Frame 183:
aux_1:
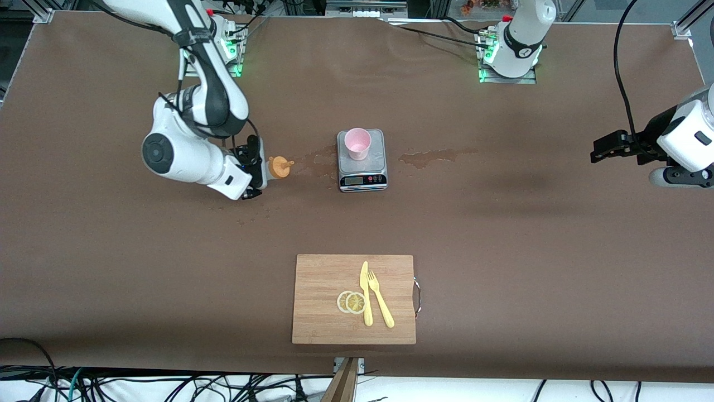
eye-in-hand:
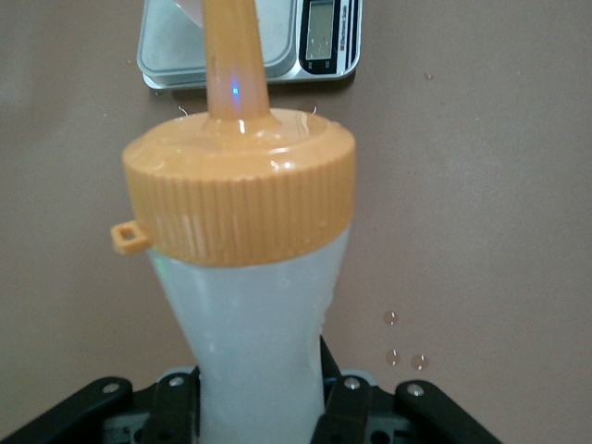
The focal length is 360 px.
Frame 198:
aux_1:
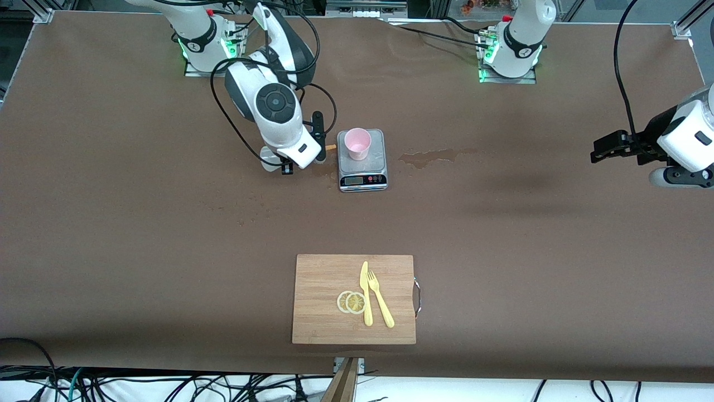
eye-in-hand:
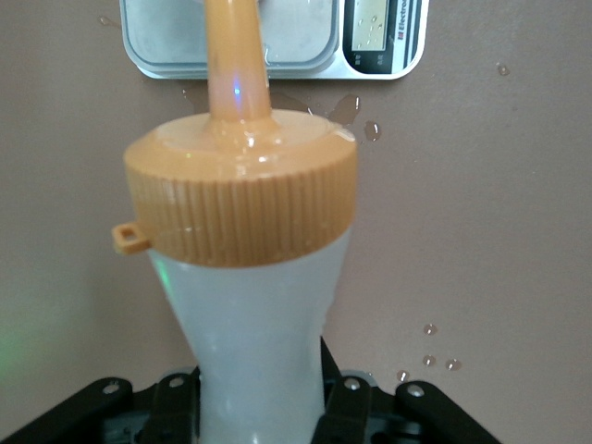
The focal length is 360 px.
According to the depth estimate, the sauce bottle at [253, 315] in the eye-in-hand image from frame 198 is 9.0 centimetres from the camera.
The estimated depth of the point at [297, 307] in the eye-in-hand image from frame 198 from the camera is 9.8 centimetres.
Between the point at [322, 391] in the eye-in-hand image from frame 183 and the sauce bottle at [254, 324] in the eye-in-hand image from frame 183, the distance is 4.5 centimetres.
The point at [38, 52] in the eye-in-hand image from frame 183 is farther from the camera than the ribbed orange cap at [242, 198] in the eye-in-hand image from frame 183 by 32.4 centimetres.
